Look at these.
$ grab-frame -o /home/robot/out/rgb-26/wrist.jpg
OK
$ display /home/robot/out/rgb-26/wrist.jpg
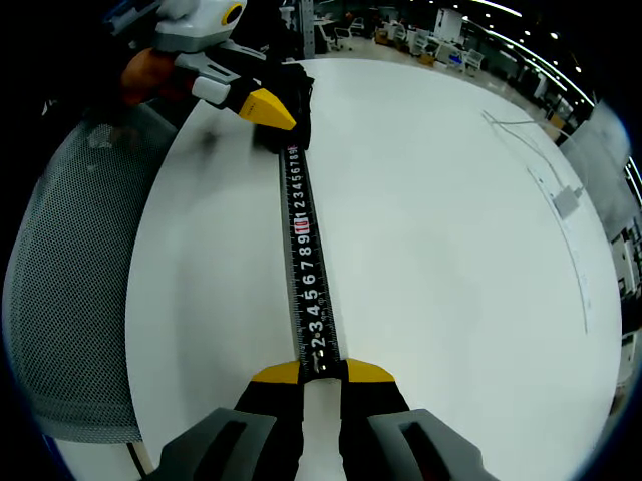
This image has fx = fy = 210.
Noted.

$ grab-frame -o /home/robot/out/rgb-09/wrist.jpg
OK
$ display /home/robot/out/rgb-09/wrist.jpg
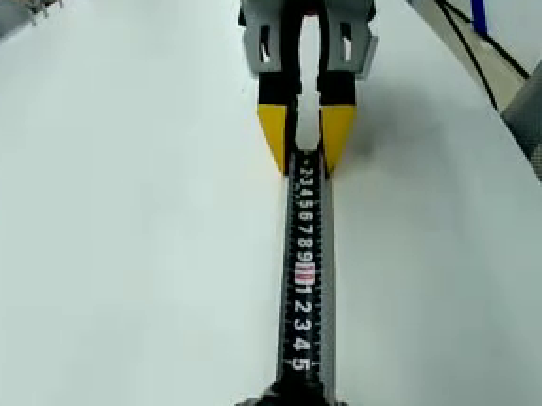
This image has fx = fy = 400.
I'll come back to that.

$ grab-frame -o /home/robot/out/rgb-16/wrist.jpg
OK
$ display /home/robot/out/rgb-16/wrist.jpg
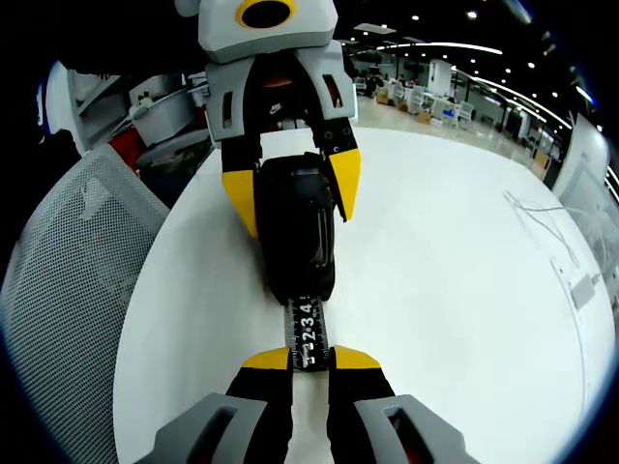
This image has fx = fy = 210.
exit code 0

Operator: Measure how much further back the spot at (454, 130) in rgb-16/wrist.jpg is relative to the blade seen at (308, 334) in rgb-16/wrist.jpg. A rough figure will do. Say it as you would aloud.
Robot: Two hundred seventy-nine centimetres.
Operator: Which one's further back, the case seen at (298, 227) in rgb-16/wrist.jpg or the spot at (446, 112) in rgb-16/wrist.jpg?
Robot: The spot at (446, 112) in rgb-16/wrist.jpg.
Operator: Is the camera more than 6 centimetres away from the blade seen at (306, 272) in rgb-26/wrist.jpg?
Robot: Yes.
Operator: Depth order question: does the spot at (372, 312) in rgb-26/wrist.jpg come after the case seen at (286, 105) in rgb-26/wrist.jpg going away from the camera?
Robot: No.
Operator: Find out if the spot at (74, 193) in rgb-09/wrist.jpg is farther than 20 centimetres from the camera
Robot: Yes.
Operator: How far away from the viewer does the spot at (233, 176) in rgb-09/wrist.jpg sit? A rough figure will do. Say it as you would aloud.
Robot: Twenty-nine centimetres.
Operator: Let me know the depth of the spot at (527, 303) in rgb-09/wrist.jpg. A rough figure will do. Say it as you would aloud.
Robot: Nineteen centimetres.
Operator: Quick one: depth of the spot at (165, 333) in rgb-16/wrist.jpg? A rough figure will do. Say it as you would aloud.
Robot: Thirteen centimetres.
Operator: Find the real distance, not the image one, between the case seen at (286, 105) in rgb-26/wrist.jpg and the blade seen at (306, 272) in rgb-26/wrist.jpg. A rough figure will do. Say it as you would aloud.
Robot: Seventeen centimetres.
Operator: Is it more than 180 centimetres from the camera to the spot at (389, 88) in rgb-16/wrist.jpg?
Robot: Yes.
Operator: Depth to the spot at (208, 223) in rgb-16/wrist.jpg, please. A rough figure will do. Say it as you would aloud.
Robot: Twenty-one centimetres.
